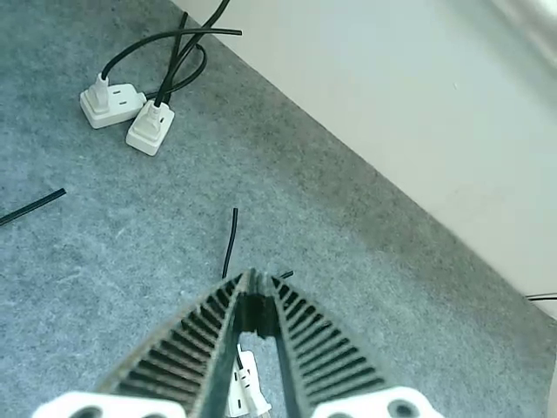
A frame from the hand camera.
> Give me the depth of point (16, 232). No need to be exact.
about 0.31 m
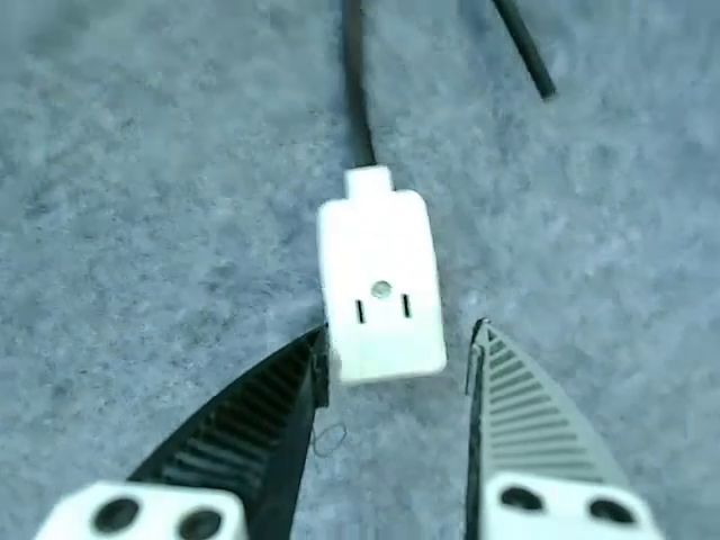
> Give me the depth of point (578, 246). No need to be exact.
about 0.14 m
